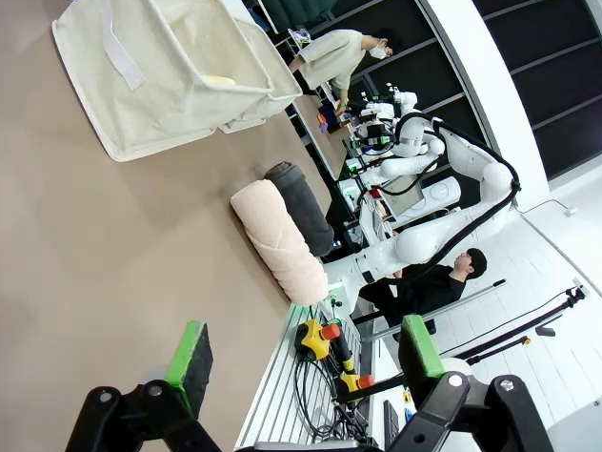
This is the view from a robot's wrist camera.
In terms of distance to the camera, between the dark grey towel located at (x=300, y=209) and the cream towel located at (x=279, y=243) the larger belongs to the dark grey towel.
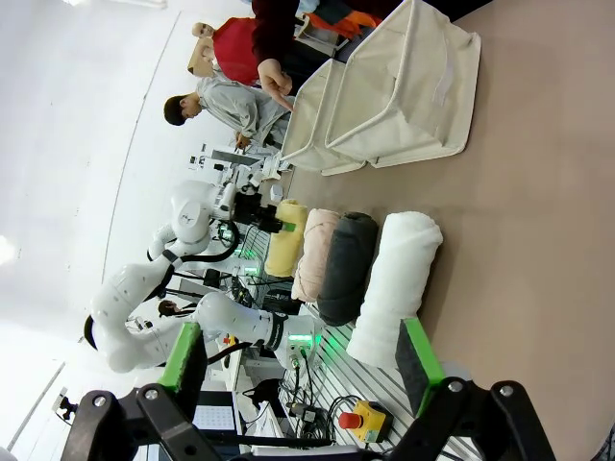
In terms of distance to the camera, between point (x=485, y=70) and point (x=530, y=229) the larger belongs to point (x=485, y=70).
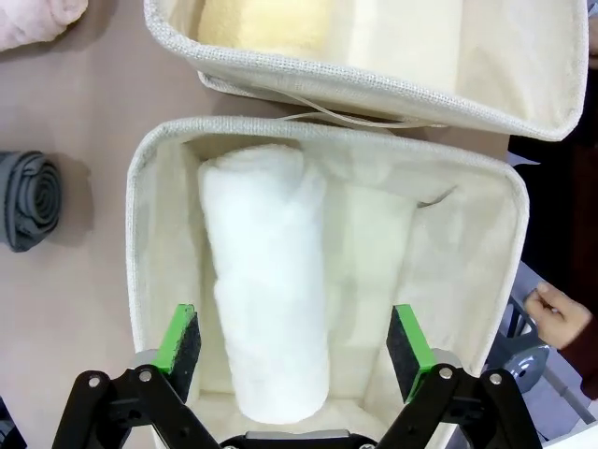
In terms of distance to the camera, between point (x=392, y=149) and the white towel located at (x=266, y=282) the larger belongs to the white towel located at (x=266, y=282).
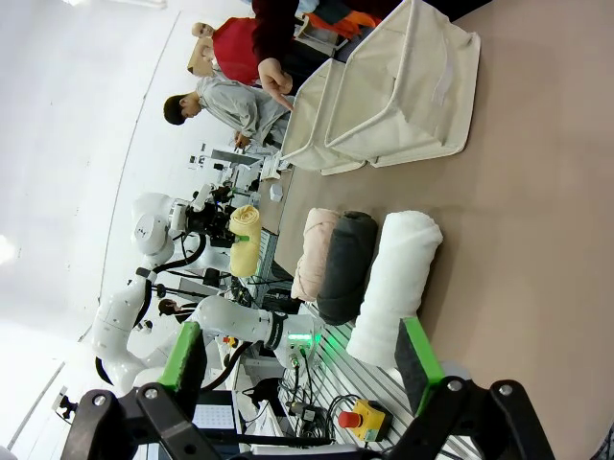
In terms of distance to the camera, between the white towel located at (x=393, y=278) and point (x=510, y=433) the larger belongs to the white towel located at (x=393, y=278).
